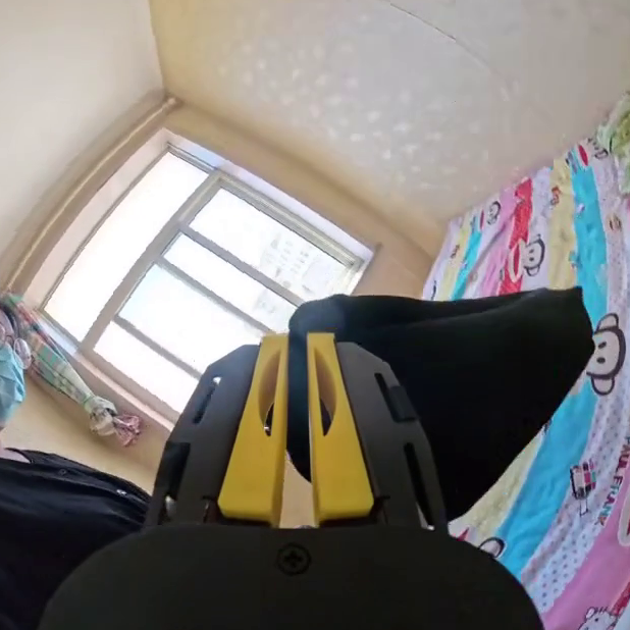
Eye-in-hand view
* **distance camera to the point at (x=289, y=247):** 2.31 metres
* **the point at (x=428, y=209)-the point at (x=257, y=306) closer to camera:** the point at (x=428, y=209)
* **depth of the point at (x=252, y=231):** 2.27 metres
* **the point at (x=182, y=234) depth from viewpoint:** 2.15 metres
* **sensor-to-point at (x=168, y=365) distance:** 1.98 metres
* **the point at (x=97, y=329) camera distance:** 1.86 metres
